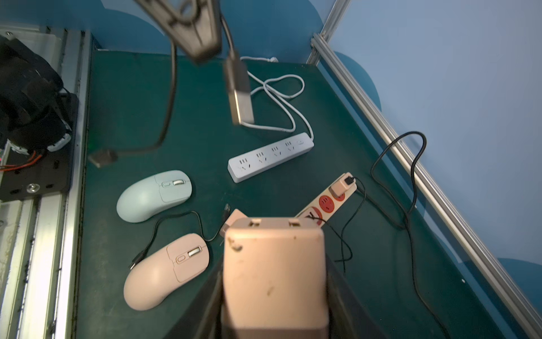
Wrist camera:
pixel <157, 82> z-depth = 19.2 inches
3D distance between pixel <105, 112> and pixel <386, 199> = 28.1 inches
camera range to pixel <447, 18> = 17.7 inches
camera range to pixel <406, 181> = 22.0 inches
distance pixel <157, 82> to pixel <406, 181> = 29.0 inches
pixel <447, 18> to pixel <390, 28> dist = 5.7 inches
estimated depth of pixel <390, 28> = 22.4 inches
